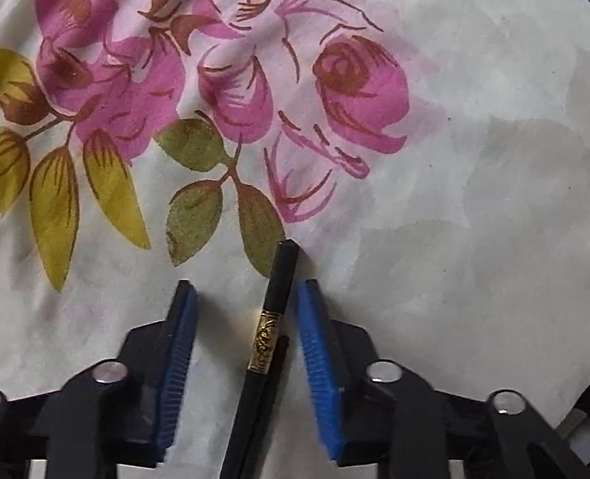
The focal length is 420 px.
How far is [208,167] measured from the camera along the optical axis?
12.6cm

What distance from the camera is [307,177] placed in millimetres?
128

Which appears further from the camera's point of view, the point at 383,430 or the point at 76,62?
the point at 76,62

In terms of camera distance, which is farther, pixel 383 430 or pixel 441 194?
pixel 441 194

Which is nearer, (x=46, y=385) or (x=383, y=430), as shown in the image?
(x=383, y=430)

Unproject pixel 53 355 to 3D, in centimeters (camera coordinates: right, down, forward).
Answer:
(-8.2, 4.3, 12.5)

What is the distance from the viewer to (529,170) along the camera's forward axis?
0.438 ft

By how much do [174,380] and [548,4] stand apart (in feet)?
0.620

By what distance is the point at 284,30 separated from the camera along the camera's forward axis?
0.125 metres

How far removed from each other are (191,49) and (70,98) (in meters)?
0.045

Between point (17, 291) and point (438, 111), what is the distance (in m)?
0.157

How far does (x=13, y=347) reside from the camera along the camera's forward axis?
0.123 m

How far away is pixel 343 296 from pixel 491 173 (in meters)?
0.066

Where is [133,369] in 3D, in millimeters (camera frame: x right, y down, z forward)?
(-35, 29, 84)

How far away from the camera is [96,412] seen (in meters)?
0.067

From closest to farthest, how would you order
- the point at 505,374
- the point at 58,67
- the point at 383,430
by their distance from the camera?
the point at 383,430, the point at 58,67, the point at 505,374

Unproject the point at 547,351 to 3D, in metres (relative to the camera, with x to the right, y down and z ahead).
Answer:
(0.099, 0.046, 0.139)

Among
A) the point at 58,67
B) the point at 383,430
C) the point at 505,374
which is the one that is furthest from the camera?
the point at 505,374

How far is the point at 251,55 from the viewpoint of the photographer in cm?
12.4

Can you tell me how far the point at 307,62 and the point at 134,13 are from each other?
0.203ft

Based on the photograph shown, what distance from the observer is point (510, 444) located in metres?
0.062

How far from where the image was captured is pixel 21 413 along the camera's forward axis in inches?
2.66

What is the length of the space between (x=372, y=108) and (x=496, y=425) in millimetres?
99
